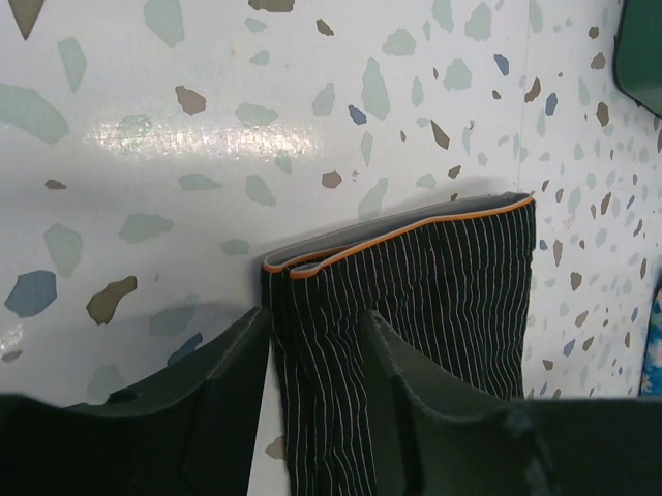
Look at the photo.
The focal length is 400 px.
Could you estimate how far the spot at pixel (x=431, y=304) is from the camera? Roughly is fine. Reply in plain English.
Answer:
The distance from the camera to the spot at pixel (x=431, y=304) is 20 cm.
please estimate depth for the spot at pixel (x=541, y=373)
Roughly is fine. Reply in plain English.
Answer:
Measured from the camera, the spot at pixel (x=541, y=373) is 31 cm away.
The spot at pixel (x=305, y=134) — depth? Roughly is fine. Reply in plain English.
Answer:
Relative to the camera, the spot at pixel (x=305, y=134) sits at a depth of 17 cm.
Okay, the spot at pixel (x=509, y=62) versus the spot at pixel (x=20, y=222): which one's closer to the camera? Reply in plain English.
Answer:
Out of the spot at pixel (x=509, y=62) and the spot at pixel (x=20, y=222), closest to the camera is the spot at pixel (x=20, y=222).
